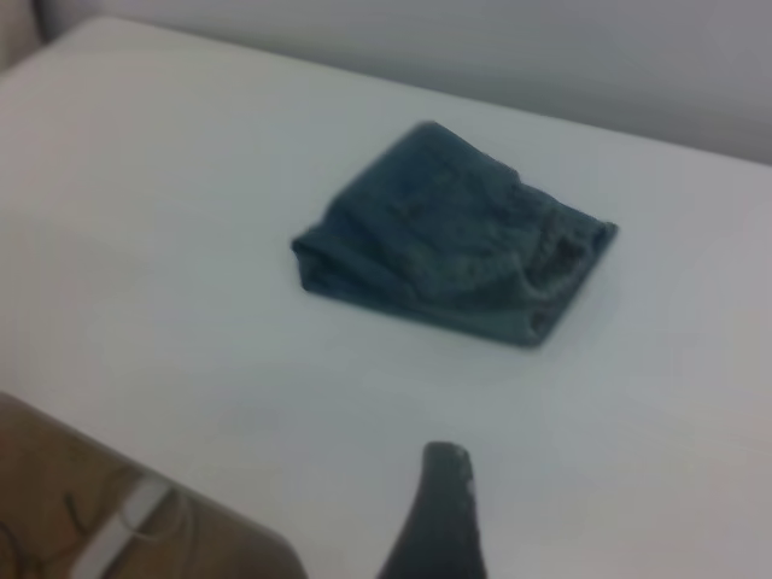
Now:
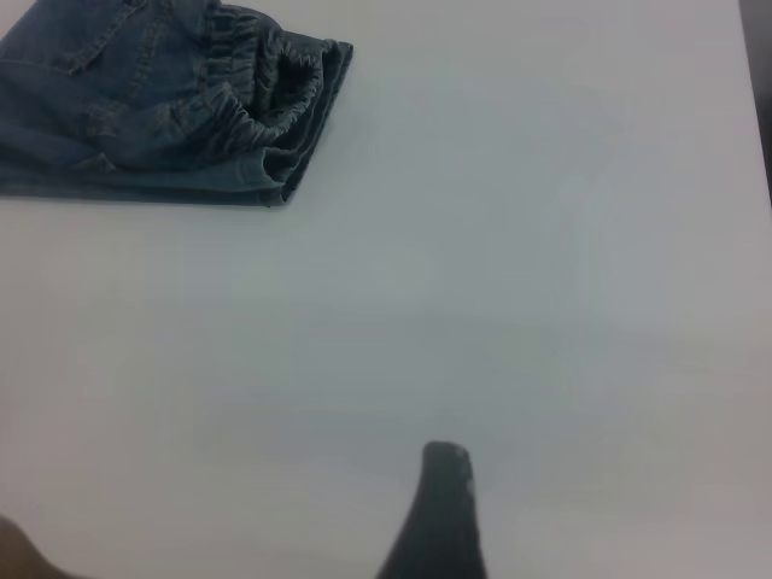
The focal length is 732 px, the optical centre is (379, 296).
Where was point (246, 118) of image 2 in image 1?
[524, 283]
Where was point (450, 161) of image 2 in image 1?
[687, 342]
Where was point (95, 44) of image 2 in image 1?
[419, 199]
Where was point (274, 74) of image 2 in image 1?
[552, 249]
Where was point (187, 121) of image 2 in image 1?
[479, 276]
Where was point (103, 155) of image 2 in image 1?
[408, 285]
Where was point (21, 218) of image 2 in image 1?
[336, 315]
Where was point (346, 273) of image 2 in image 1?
[577, 419]
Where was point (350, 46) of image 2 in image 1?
[616, 227]
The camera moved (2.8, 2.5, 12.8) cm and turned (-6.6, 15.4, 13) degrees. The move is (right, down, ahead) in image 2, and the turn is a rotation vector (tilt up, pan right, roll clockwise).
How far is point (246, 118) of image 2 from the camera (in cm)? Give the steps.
Match in image 1: (524, 283)
Lens distortion: small
Corrected for the turn = (524, 283) rotated by (6.6, -15.4, -13) degrees = (311, 189)
Parallax in y = 189 - 118 = 71 px
Pixels from centre = 189 - 296 = -107 px
Depth = (focal length × move down - pixels from centre × move ahead) / parallax = (732 × 2.5 - (-107) × 12.8) / 71 = (1830 - (-1369.6)) / 71 = 3199.6 / 71 = 45.1 cm
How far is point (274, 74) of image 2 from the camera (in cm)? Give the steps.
Match in image 1: (552, 249)
Lens distortion: small
Corrected for the turn = (552, 249) rotated by (6.6, -15.4, -13) degrees = (330, 150)
Parallax in y = 150 - 74 = 76 px
Pixels from centre = 150 - 296 = -146 px
Depth = (focal length × move down - pixels from centre × move ahead) / parallax = (732 × 2.5 - (-146) × 12.8) / 76 = (1830 - (-1868.8)) / 76 = 3698.8 / 76 = 48.7 cm
